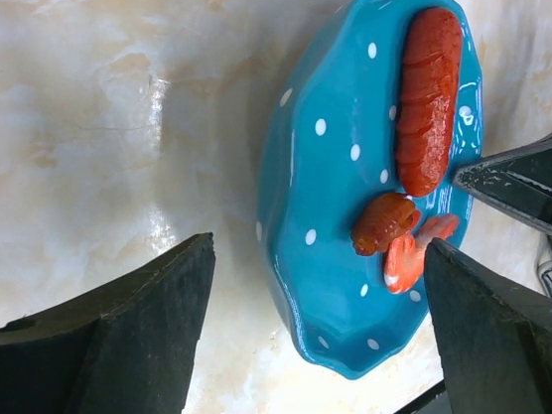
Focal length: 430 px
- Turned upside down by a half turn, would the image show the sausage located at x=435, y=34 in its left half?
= yes
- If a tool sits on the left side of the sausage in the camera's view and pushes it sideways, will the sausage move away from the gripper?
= yes
